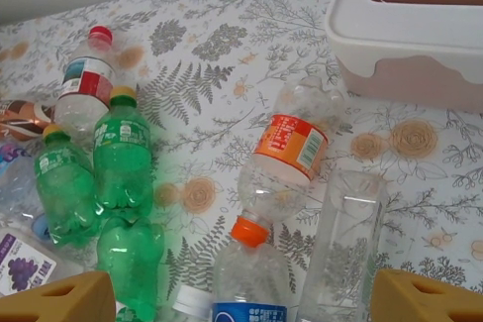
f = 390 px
wrist view, fingers at the white tissue box at (x=447, y=21), up or down? -> Up.
The white tissue box at (x=447, y=21) left of the gripper? -> Nope.
How far left/right must the TCP travel to sit in line with the plastic bottles at (x=122, y=163) in centimeters? -> Left: 12.3 cm.
How far must the end effector move forward until its tips are level with the plastic bottles at (x=122, y=163) in centimeters? -> 28.5 cm.
